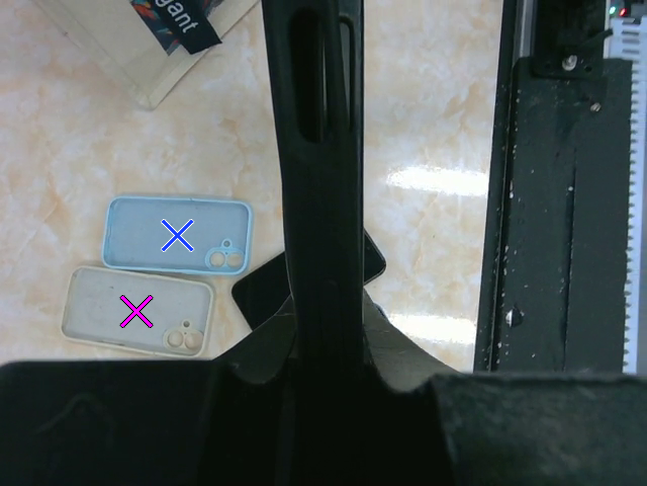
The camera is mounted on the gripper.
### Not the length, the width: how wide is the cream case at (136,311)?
7.7 cm

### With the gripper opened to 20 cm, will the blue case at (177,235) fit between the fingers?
Yes

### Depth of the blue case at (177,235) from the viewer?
Maybe 40.4 cm.

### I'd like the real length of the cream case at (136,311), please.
Estimated 15.3 cm.

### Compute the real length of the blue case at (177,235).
About 15.2 cm, I think.

